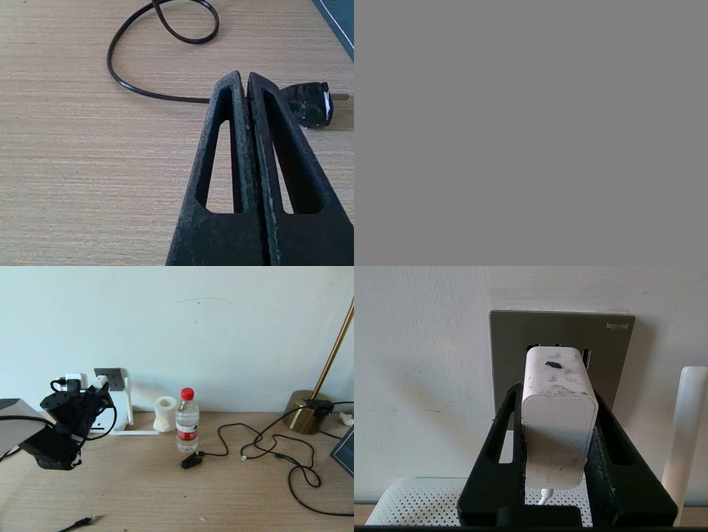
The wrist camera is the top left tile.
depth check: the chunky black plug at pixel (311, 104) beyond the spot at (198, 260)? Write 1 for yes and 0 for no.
1
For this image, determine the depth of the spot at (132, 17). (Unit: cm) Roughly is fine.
36 cm
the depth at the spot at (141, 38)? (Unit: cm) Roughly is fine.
35 cm
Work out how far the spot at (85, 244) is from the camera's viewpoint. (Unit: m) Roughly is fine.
0.24 m
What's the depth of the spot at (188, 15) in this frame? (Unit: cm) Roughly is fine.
37 cm
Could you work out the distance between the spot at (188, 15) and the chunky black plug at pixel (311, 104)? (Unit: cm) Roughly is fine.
15 cm
